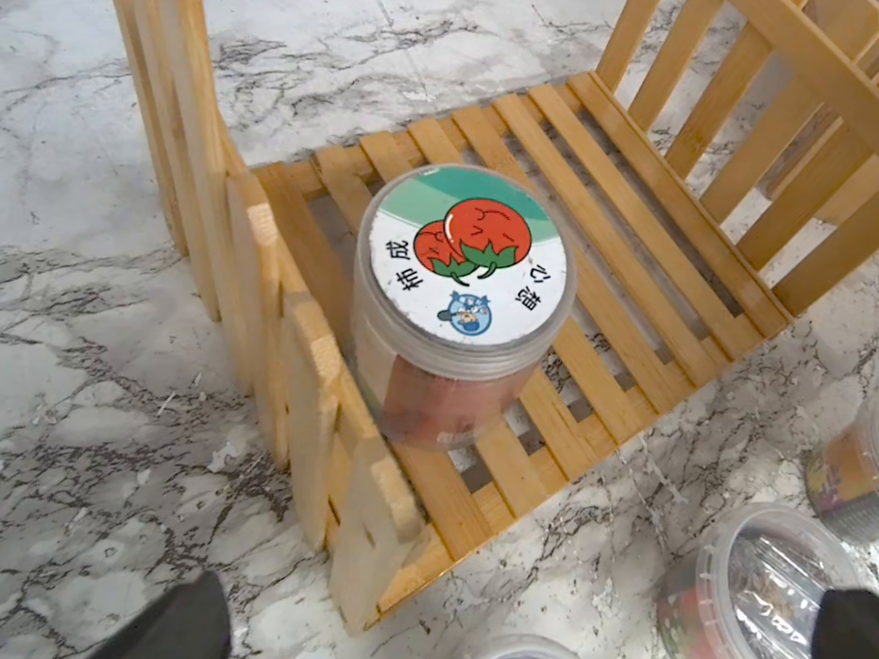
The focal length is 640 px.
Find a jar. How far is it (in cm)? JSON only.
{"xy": [463, 262], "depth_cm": 23.0}
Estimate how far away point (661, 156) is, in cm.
42.7
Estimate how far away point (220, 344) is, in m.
0.299
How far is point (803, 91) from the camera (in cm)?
33.1
